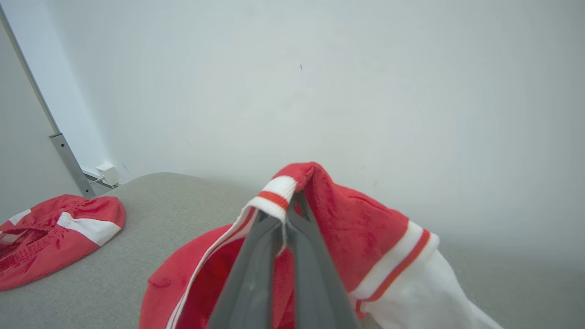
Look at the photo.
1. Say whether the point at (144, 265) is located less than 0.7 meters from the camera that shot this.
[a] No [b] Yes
b
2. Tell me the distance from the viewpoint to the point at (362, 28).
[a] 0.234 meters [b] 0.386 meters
b
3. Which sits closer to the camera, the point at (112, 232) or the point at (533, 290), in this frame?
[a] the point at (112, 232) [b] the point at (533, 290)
b
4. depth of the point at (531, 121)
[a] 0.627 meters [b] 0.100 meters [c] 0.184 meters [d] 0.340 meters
d
